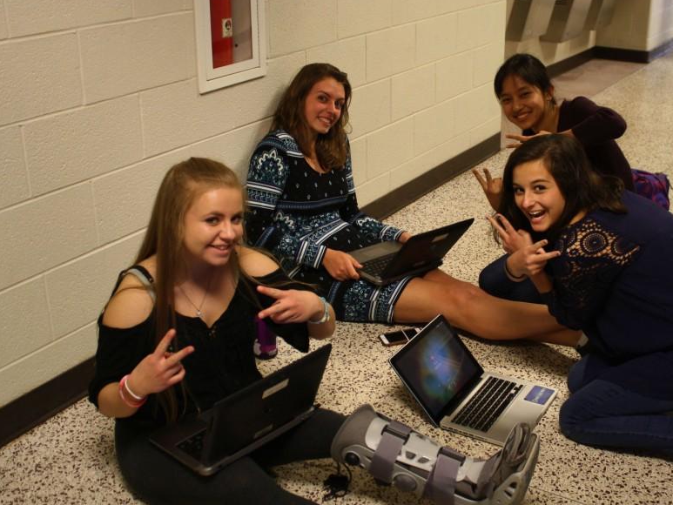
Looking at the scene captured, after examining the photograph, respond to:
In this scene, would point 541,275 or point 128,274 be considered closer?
point 128,274

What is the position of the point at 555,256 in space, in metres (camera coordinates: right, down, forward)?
(0.51, 0.01, 2.05)

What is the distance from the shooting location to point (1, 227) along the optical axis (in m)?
2.01

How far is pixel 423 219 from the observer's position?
11.6ft

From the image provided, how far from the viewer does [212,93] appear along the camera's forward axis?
2562mm

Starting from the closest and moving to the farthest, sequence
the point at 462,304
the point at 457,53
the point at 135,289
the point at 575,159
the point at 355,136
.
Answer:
the point at 135,289 → the point at 575,159 → the point at 462,304 → the point at 355,136 → the point at 457,53

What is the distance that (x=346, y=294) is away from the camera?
267 cm

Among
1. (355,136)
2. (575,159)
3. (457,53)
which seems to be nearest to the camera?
(575,159)

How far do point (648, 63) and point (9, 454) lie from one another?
18.6ft

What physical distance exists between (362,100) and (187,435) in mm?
1800

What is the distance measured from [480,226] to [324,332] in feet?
5.57

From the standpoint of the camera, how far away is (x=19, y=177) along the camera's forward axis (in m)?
2.03

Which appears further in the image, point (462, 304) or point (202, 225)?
point (462, 304)

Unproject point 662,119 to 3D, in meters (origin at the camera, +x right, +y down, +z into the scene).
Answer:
(1.81, -0.74, 4.93)

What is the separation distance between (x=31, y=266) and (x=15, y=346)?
20cm

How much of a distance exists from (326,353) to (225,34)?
3.86 ft

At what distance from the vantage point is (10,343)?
82.9 inches

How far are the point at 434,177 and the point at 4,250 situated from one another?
2.29m

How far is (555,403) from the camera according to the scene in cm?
228

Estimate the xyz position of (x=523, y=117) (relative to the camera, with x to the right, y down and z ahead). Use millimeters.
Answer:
(604, -434, 2854)

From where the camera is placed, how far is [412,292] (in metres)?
2.64

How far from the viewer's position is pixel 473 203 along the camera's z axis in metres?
3.75

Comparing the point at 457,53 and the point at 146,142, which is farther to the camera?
the point at 457,53
